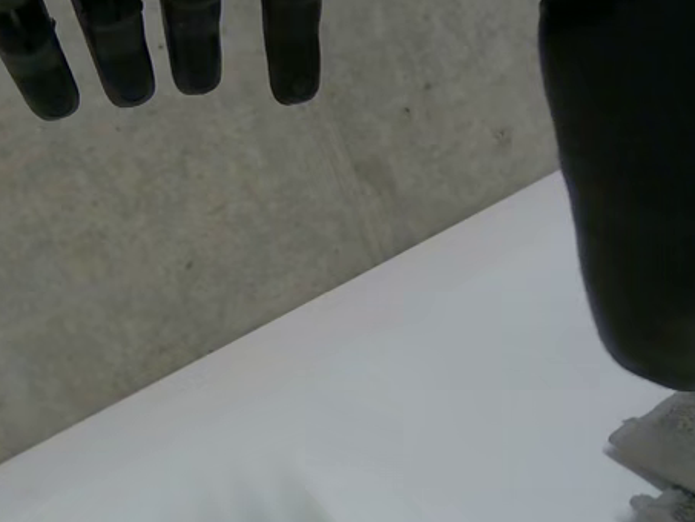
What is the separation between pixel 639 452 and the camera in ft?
0.979

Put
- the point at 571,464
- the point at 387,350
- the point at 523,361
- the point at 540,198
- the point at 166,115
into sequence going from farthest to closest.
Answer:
the point at 540,198
the point at 166,115
the point at 387,350
the point at 523,361
the point at 571,464

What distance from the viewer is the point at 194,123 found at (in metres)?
0.635

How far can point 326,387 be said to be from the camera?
1.615 feet

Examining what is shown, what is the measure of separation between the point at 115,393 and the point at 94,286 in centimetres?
12.1

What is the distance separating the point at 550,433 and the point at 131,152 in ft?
1.583

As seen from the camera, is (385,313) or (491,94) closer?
(385,313)

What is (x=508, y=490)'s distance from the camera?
0.313 m

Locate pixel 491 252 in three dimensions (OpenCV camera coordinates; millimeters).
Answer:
(147, -8, 630)

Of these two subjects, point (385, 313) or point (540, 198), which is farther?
point (540, 198)

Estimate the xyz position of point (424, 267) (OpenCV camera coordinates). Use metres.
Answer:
(0.082, 0.008, 0.659)

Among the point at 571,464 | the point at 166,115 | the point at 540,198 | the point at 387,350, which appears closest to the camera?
the point at 571,464

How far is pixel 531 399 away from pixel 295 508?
16.0cm

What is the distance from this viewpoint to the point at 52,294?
604 millimetres

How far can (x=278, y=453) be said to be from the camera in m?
0.427

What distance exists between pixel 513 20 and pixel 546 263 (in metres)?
0.361

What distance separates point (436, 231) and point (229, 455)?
414 mm

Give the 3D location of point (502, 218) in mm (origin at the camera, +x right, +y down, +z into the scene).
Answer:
(179, -49, 717)

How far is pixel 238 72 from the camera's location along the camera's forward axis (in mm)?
645

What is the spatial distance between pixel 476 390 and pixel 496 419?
3.9 cm

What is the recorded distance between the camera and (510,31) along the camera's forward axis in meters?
0.761

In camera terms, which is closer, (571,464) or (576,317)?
(571,464)

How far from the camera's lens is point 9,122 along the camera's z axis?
0.569 m
